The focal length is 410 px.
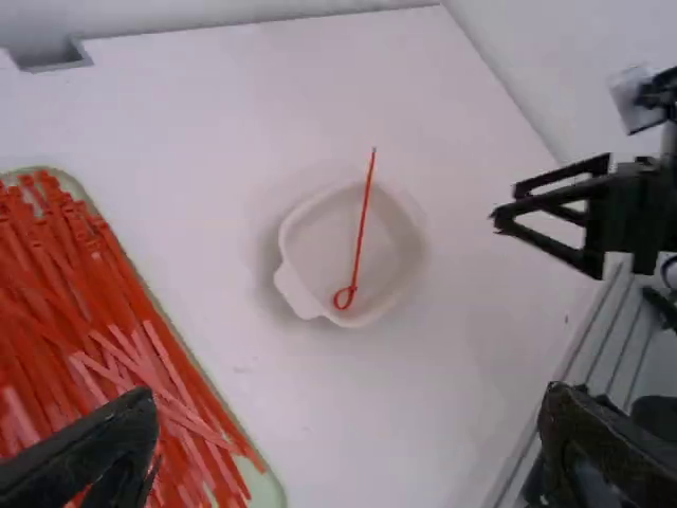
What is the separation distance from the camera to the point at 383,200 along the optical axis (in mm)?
532

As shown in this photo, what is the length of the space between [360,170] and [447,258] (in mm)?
177

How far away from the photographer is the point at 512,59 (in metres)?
0.887

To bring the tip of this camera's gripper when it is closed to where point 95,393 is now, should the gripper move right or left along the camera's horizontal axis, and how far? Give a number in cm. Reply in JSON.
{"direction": "left", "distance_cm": 19.4}

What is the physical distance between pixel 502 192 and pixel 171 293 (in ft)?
1.934

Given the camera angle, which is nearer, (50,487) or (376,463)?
(50,487)

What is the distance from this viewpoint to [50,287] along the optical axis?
323mm

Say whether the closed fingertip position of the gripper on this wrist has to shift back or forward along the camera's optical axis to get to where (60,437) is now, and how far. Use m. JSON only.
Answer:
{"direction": "back", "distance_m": 0.026}

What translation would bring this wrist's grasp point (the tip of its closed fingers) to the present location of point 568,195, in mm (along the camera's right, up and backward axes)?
(142, 75, -170)

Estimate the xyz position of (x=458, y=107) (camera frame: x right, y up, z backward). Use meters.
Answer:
(0.208, 0.283, -0.773)

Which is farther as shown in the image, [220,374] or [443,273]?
[443,273]

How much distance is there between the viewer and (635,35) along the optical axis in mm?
734

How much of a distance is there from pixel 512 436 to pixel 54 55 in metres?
0.681

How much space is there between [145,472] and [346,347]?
371mm

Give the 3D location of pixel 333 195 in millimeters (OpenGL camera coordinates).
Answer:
(-17, 75, -497)

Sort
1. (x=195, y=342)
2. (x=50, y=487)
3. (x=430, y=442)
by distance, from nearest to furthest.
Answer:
(x=50, y=487)
(x=195, y=342)
(x=430, y=442)

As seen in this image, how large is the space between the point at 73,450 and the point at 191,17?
584 mm

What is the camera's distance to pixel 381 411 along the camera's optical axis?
0.446 meters

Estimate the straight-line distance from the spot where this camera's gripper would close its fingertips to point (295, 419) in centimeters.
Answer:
32.8

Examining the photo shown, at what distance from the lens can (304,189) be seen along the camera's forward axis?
19.99 inches

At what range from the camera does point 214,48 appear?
0.521 metres

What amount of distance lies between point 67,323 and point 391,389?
1.050 ft

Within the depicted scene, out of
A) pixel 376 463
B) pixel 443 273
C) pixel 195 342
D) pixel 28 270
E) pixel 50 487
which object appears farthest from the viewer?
pixel 443 273

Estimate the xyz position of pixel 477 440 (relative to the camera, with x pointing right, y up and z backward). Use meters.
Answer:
(0.158, -0.222, -0.498)

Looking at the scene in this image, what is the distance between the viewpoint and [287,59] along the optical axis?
58.3cm

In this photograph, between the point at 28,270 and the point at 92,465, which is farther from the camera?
the point at 28,270

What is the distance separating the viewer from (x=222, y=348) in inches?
15.18
